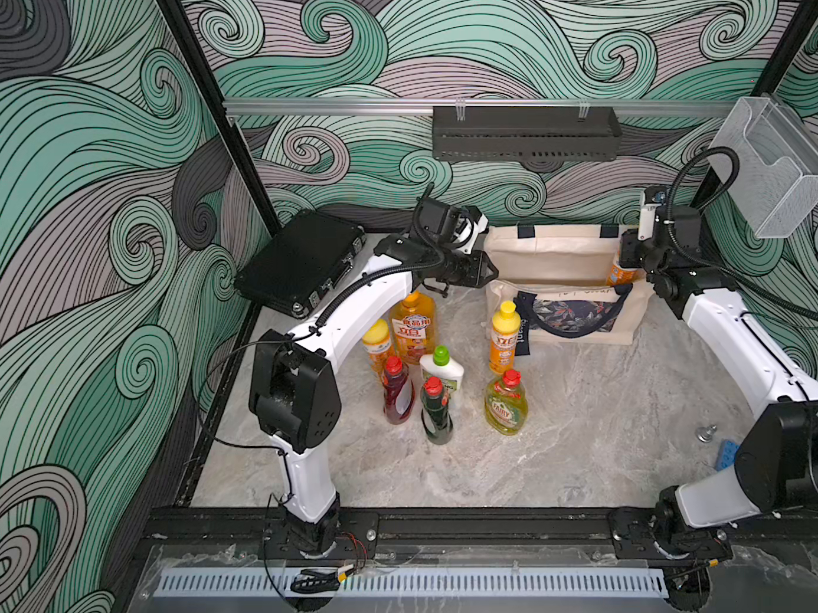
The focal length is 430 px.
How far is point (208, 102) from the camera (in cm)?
94.2
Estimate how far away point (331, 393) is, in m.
0.495
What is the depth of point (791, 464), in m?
0.428
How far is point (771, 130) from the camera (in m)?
0.886
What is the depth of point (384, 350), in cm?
82.2
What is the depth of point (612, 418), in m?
0.890
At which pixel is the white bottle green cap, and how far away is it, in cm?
(439, 364), 78.5 cm
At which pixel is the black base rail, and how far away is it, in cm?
(365, 536), 74.6 cm
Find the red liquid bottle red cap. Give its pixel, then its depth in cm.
(399, 394), 79.3 cm
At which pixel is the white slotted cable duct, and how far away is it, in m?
(285, 582), 0.708 m
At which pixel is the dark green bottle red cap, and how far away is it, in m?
(438, 425), 0.775 m
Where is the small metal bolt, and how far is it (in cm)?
(704, 434), 84.8 cm
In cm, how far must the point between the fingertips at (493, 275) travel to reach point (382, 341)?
24.8
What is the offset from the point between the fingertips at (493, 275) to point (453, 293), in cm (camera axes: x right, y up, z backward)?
-8.3, -5.2, -25.6
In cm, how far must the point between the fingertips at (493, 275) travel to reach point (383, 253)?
29.4
